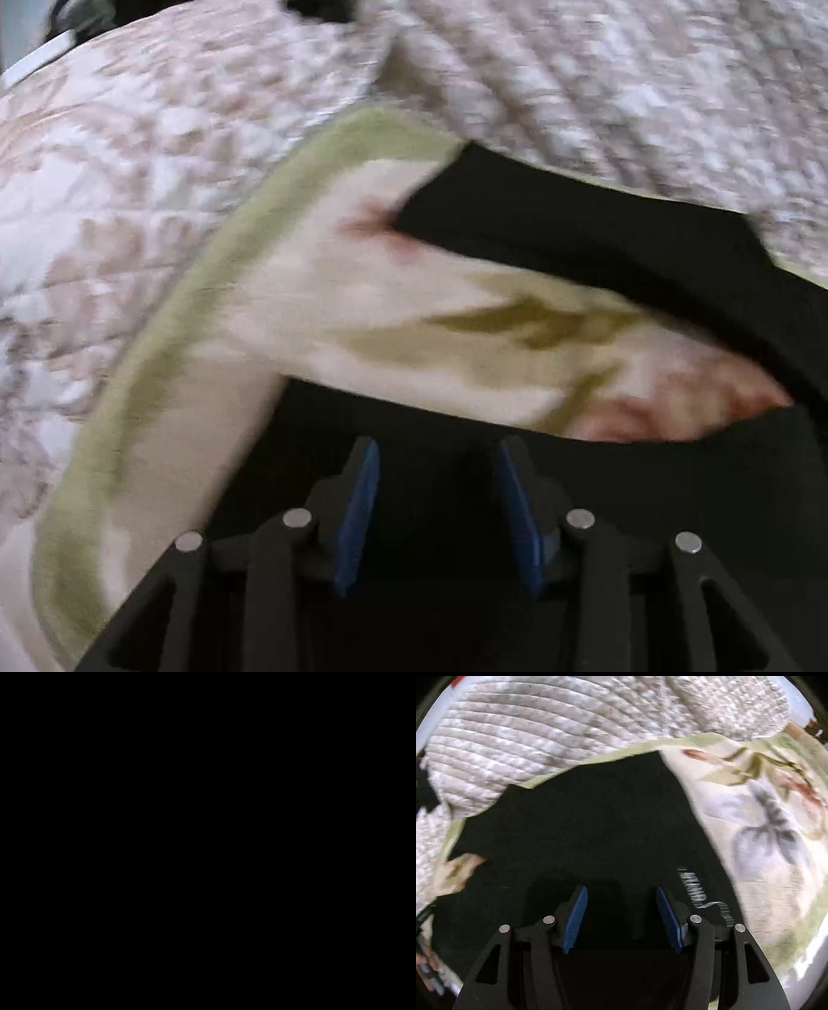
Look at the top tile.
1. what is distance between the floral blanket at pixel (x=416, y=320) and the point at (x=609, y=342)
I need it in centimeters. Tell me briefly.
roughly 10.7 cm
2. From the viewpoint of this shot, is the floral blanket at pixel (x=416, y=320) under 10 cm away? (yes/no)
No
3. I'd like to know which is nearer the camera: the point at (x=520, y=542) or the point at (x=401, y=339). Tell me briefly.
The closer one is the point at (x=520, y=542).
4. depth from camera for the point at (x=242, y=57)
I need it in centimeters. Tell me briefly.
Depth: 18.6 cm.
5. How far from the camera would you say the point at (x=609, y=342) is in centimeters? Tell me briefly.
I'd estimate 18.7 cm.
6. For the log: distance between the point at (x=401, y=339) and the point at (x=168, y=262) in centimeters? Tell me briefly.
I'd say 14.0 cm.
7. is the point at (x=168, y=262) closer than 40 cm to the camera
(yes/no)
Yes
